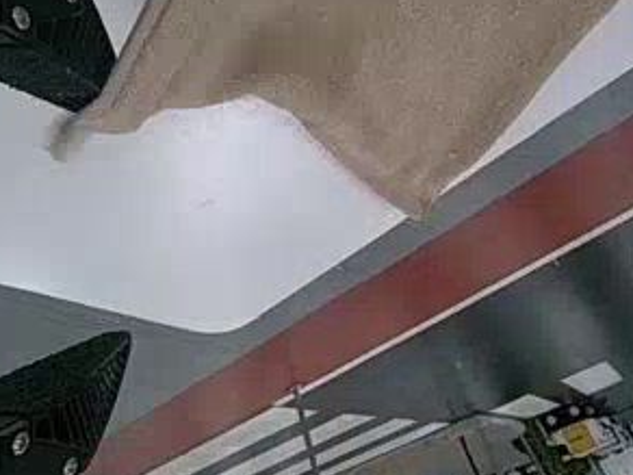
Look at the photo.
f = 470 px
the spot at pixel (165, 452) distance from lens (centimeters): 357.2
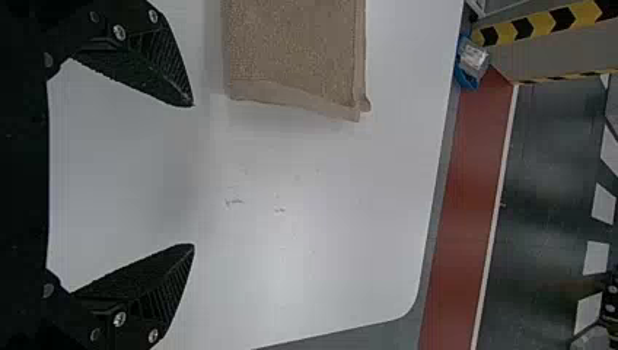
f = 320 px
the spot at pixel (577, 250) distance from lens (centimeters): 459.4
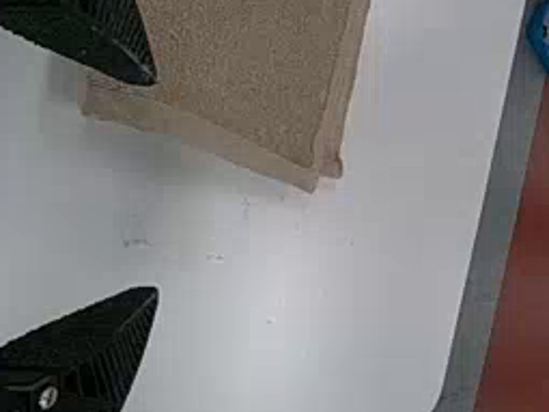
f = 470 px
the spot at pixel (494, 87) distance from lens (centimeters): 42.3
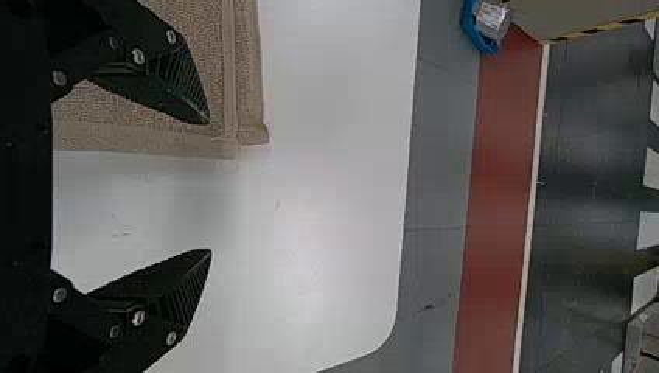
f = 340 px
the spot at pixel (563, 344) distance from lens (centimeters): 310.7
